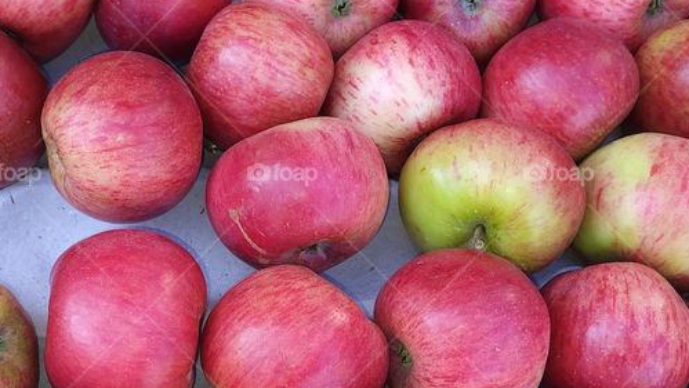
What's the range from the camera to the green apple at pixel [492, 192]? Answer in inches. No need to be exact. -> approximately 17 inches
